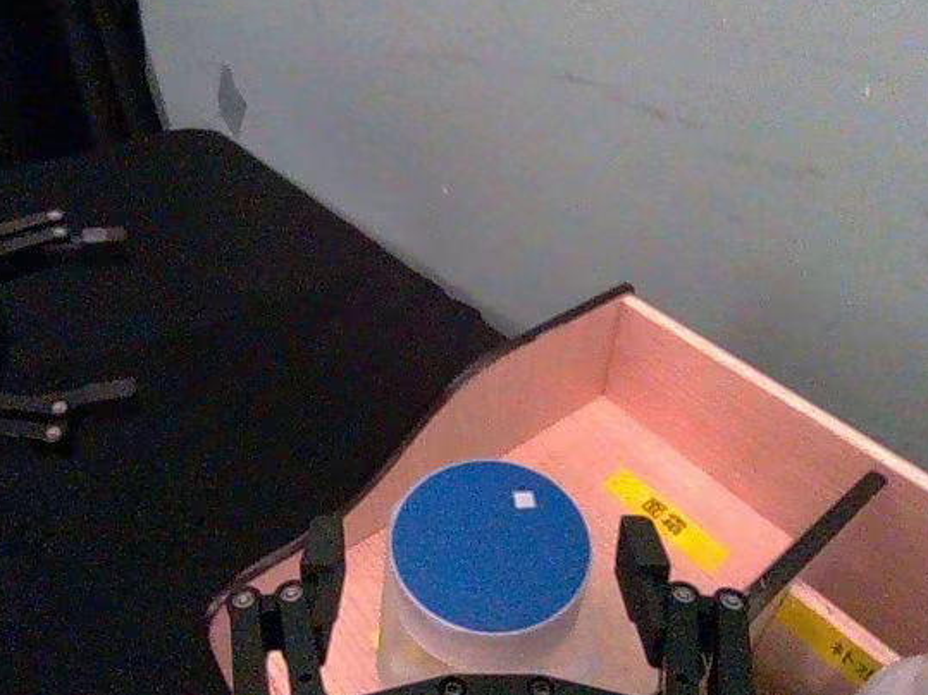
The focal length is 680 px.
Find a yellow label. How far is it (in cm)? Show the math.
Position in the image: (636, 494)
Opposite edges: (613, 475), (721, 564)
Size in the image = √((721 - 613)² + (564 - 475)²) = 140 px
True size ≈ 4.9 cm
Distance = focal length · true size / size in the image = 680 · 4.9 / 140 = 23.8 cm
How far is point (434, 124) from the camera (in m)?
0.447
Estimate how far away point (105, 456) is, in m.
0.381
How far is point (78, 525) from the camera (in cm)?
34.5
